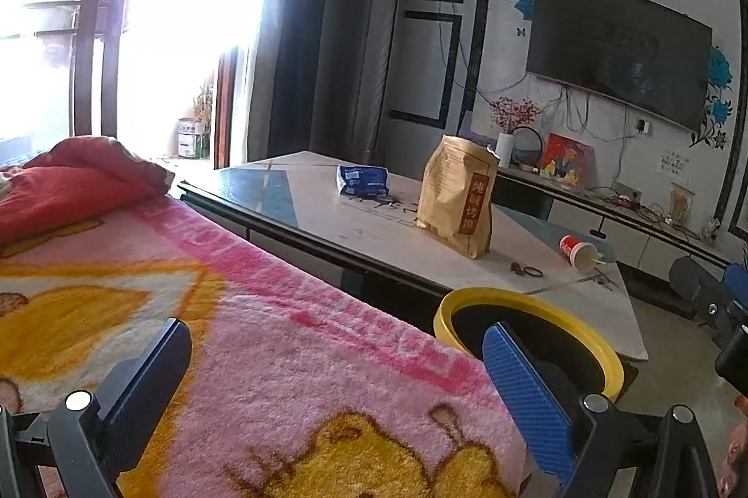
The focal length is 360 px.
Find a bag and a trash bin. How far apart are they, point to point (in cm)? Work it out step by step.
Bag: pixel (459, 204), depth: about 78.5 cm
Trash bin: pixel (585, 337), depth: about 42.5 cm
Offset in the image plane: about 23.1 cm
Depth offset = 78.5 - 42.5 = 36.0 cm
Distance = sqrt(offset in the image plane^2 + depth offset^2) = sqrt(23.1^2 + 36.0^2) = 42.8 cm
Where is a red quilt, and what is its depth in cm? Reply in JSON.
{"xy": [46, 192], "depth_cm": 39.3}
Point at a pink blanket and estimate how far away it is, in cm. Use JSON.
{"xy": [199, 345], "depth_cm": 27.1}
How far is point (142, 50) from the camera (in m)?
1.96
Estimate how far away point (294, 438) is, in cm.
20.5
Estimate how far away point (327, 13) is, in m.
2.02
